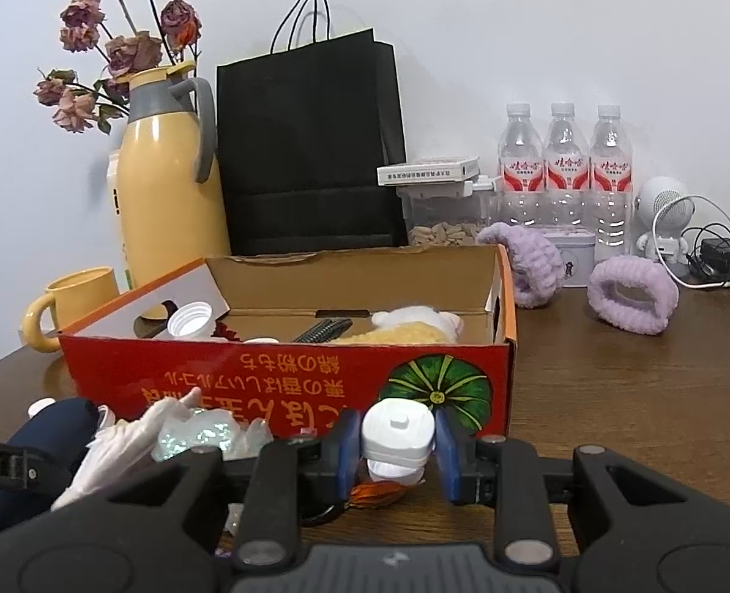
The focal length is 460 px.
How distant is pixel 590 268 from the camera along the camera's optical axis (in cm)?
48.6

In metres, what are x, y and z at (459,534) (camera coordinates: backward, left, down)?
(-0.181, -0.041, 0.107)

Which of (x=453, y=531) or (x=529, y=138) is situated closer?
(x=453, y=531)

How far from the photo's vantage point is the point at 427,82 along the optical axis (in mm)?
595

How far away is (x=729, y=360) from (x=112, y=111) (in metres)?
0.827

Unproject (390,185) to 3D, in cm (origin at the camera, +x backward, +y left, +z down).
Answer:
(-50.0, -2.7, -12.4)

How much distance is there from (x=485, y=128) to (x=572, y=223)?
0.181 meters

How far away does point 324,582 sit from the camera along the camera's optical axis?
4.9 cm

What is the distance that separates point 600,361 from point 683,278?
0.981 feet

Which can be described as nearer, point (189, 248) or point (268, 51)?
point (189, 248)

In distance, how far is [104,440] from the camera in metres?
0.179

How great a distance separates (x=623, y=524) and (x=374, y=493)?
0.527 ft

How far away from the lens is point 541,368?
1.050 ft

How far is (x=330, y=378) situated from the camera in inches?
9.25

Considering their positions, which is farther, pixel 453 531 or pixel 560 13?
pixel 560 13

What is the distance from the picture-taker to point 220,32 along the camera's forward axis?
0.653m

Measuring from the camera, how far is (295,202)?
1.944ft

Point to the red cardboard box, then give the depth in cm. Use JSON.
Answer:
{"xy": [287, 377], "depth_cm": 24.2}

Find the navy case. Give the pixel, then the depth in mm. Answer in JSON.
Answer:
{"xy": [53, 420], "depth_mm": 238}
